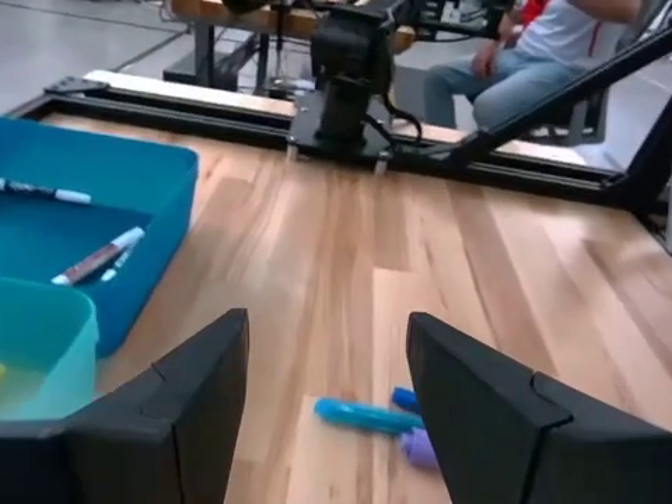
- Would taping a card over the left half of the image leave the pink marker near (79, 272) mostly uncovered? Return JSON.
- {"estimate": "no"}
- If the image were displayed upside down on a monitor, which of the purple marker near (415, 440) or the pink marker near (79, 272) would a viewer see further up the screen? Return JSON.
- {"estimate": "the purple marker"}
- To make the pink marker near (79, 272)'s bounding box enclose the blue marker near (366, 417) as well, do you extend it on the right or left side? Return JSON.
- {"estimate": "right"}
